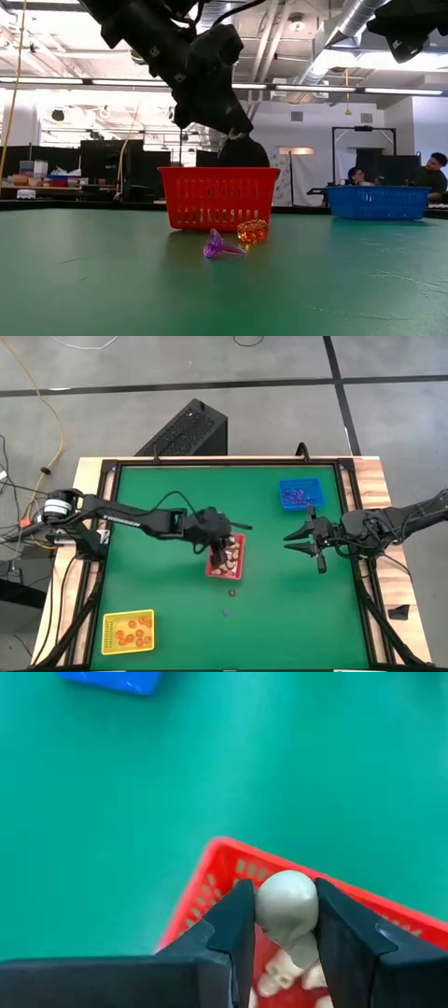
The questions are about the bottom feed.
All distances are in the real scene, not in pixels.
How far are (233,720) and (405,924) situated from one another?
0.228 m

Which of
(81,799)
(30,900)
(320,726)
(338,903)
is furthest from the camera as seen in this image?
(320,726)

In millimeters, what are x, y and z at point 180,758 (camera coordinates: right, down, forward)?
(-36, -70, 266)

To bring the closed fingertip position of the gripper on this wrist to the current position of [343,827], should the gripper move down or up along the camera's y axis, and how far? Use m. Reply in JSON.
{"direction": "up", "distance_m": 0.031}

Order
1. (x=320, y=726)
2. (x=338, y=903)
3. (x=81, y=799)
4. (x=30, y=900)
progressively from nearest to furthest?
(x=338, y=903), (x=30, y=900), (x=81, y=799), (x=320, y=726)

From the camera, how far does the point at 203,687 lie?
31.0 centimetres

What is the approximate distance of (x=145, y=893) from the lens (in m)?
0.210

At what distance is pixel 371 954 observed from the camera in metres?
0.057

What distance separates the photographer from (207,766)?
26.3 cm

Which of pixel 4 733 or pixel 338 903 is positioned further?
pixel 4 733

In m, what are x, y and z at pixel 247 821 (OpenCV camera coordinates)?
(0.019, -0.015, 0.241)

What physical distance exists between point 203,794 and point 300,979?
15.4cm

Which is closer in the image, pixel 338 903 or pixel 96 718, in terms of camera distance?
pixel 338 903

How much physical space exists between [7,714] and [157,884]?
0.671 ft

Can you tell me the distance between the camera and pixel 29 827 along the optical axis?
228 mm

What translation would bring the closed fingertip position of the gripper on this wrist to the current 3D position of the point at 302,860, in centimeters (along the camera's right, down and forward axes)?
(3.9, -0.4, 11.9)

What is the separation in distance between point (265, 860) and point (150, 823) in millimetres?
105

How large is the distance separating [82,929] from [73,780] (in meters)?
0.118

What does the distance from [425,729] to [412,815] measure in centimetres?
12.0

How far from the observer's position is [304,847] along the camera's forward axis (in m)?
0.232

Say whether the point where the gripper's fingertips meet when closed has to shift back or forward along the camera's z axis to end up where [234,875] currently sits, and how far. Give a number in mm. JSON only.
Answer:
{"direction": "forward", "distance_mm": 84}

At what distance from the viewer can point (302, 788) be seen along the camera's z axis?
25.9cm

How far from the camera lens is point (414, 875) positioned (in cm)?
22.4

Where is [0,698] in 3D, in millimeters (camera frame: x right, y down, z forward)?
(-193, -123, 285)

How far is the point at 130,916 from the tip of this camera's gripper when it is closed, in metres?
0.128

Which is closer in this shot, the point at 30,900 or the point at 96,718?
the point at 30,900

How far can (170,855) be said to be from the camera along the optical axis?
0.224 metres
